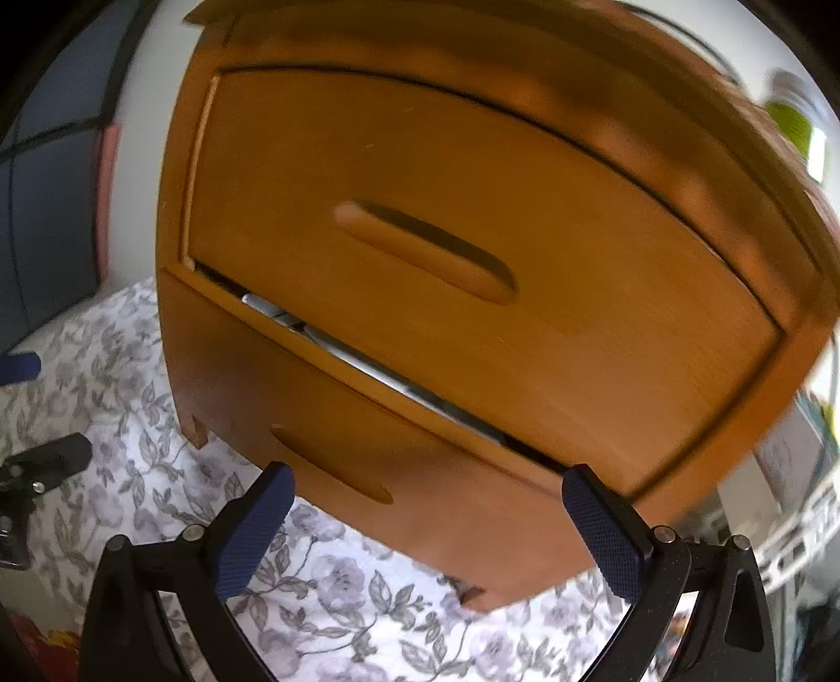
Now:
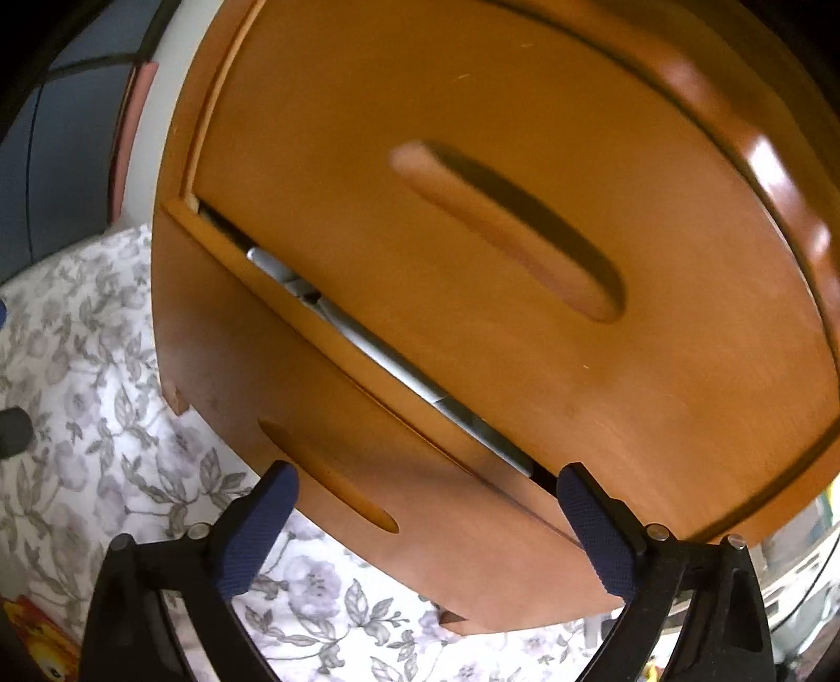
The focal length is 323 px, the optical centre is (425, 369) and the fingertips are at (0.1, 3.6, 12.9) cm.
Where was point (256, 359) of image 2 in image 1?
[261, 380]
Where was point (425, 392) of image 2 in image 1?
[396, 384]
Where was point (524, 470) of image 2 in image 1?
[496, 441]
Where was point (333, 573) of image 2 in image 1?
[356, 568]
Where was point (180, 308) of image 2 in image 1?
[191, 351]
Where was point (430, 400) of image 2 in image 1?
[404, 391]
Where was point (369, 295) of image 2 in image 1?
[338, 317]
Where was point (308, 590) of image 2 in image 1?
[334, 585]
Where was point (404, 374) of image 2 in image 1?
[377, 373]
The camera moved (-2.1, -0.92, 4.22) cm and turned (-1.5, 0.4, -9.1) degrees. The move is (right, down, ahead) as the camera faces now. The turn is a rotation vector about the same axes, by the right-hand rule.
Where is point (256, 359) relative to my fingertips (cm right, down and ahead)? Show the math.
Same point in image 1: (261, 380)
Lens distortion: large, but it has little effect on this depth
Corrected for the turn = (261, 380) rotated by (1.5, -0.4, 9.1) degrees = (259, 345)
Shift in y = 345 - 359 = -14 px
Pixels from centre = 345 - 369 = -24 px
Depth = (focal length * move down - pixels from centre * move ahead) / shift = (323 * (-0.92) - (-24) * 4.22) / (-14) = (-297.16 - (-101.28)) / (-14) = -195.88 / (-14) = 14.0 cm
Right of the camera: about -8.1 cm
Down from the camera: about -0.5 cm
Offset = (right, down, depth) - fingertips = (-8.1, -0.5, 14.0) - (0.1, 3.6, 12.9) = (-8.2, -4.1, 1.1) cm
Between the fingers? no
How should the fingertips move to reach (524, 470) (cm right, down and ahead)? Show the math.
Same point in image 1: (496, 441)
Lens distortion: too large to triangulate
Depth by eye: about 14.3 cm
Right of the camera: about 4.7 cm
Down from the camera: about 4.8 cm
Offset = (right, down, depth) - fingertips = (4.7, 4.8, 14.3) - (0.1, 3.6, 12.9) = (4.6, 1.2, 1.4) cm
Between the fingers? maybe
